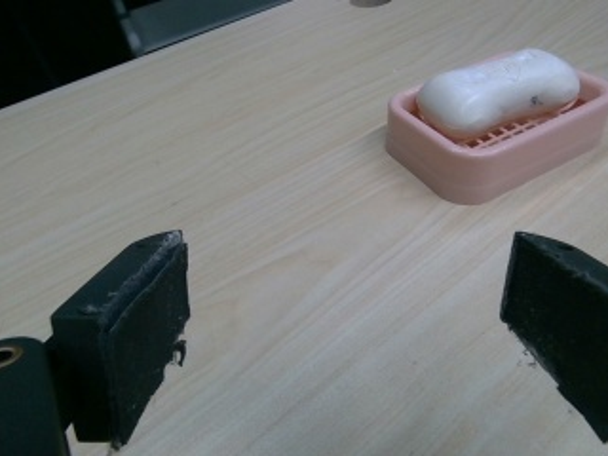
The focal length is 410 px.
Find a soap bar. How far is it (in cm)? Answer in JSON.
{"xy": [521, 86], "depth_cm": 23.7}
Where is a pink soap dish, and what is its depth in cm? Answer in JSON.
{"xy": [470, 170], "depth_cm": 22.4}
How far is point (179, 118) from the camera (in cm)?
34.3
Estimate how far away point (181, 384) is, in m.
0.19
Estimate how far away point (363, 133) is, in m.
0.30
